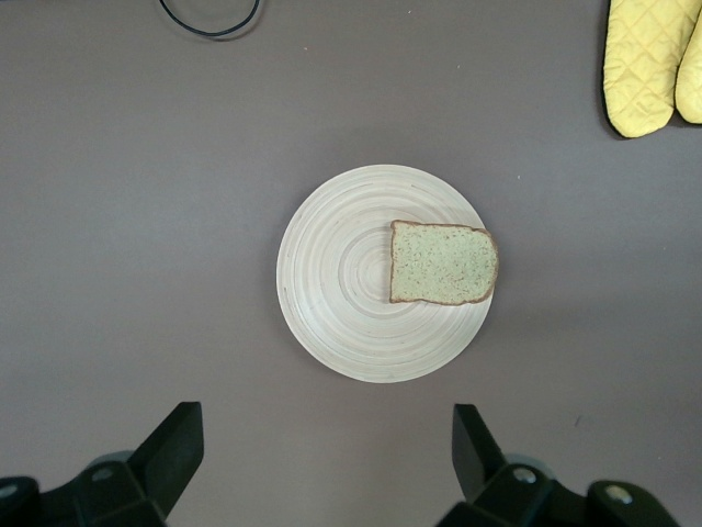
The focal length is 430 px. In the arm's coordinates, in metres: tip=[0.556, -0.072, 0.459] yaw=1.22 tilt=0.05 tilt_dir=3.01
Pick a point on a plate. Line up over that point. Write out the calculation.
Plate: at (340, 313)
Going straight down, the gripper lands at: (351, 298)
Gap right in the image ≈ -0.016 m
Gap up in the image ≈ -0.022 m
Image right, in the arm's axes = (cos(yaw), sin(yaw)) = (cos(1.22), sin(1.22)) = (0.344, 0.939)
Image up, in the arm's axes = (-sin(yaw), cos(yaw)) = (-0.939, 0.344)
Move = gap right * image right + gap up * image up = -0.016 * (0.344, 0.939) + (-0.022) * (-0.939, 0.344) = (0.015, -0.023) m
New position = tip + move = (0.556, -0.072) + (0.015, -0.023) = (0.571, -0.095) m
Distance to move = sqrt(0.015^2 + (-0.023)^2) = 0.027 m
Already lined up (within 0.02 m)? 0.027 >= 0.02, so no
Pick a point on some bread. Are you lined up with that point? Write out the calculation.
Bread: at (444, 264)
Going straight down, the gripper lands at: (351, 298)
Gap right in the image ≈ 0.129 m
Gap up in the image ≈ 0.048 m
Image right, in the arm's axes = (cos(yaw), sin(yaw)) = (cos(1.22), sin(1.22)) = (0.344, 0.939)
Image up, in the arm's axes = (-sin(yaw), cos(yaw)) = (-0.939, 0.344)
Move = gap right * image right + gap up * image up = 0.129 * (0.344, 0.939) + 0.048 * (-0.939, 0.344) = (-0.001, 0.138) m
New position = tip + move = (0.556, -0.072) + (-0.001, 0.138) = (0.555, 0.066) m
Distance to move = sqrt((-0.001)^2 + 0.138^2) = 0.138 m
Lined up (within 0.02 m)? 0.138 >= 0.02, so no
